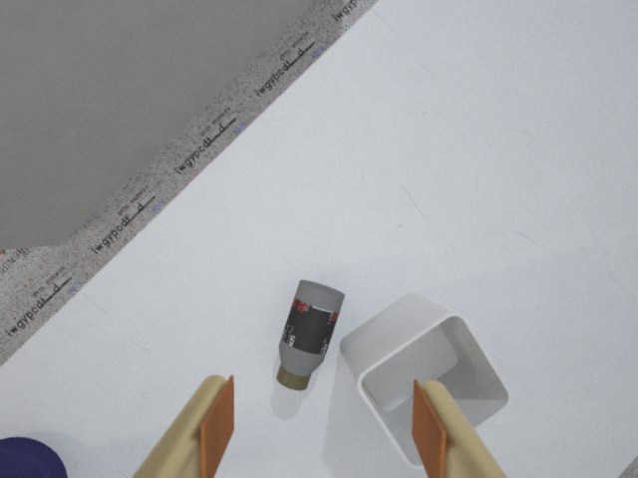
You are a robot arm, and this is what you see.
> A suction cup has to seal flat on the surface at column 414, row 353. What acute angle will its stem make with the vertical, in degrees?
0
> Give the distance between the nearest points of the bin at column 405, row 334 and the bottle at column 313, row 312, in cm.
1.6
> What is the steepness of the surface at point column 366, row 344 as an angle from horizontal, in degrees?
90
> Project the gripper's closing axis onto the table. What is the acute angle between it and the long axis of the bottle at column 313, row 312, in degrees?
73
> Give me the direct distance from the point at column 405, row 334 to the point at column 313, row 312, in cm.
7.7
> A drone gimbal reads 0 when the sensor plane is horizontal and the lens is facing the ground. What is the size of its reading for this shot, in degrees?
6
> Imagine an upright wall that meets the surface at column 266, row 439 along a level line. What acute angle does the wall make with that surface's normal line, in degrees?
0
